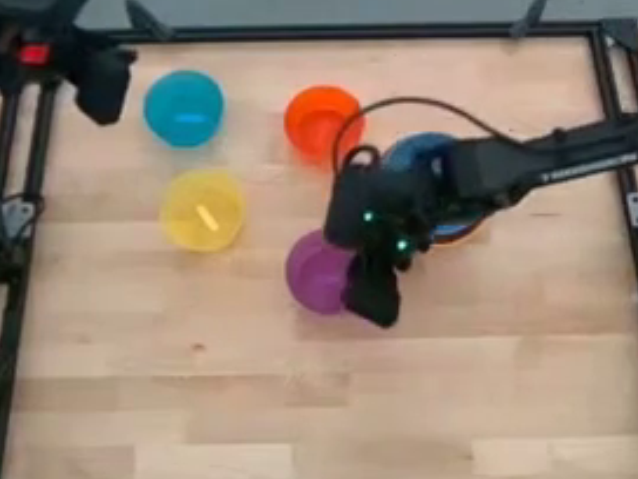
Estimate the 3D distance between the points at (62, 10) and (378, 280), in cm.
42.4
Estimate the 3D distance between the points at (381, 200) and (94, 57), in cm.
30.4
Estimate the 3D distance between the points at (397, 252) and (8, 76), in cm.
43.4
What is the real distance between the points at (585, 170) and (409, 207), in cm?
17.3
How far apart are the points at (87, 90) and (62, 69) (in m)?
0.042
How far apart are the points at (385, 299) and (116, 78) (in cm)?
36.3
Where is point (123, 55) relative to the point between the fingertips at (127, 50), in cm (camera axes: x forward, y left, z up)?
-3.8, -0.5, -0.9
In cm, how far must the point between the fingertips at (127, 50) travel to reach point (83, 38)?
4.9
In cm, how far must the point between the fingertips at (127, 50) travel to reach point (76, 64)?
9.5
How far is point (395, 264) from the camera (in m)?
0.838
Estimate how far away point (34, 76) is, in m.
0.683
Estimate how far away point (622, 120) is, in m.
0.685
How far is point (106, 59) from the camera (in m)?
0.678
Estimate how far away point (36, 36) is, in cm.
66.5
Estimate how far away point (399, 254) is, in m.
0.825
